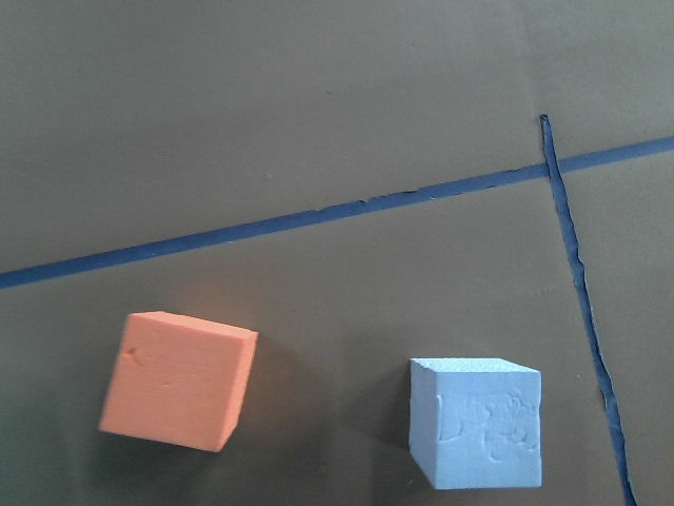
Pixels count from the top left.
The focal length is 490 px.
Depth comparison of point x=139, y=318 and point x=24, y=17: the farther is point x=24, y=17.
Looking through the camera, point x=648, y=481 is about 32.9 cm away.
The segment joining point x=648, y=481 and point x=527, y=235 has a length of 18.5 cm.
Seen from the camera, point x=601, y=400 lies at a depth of 33.1 cm.
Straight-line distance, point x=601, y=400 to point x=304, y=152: 26.1 cm.
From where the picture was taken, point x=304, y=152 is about 32.9 cm away.
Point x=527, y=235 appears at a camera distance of 33.6 cm.
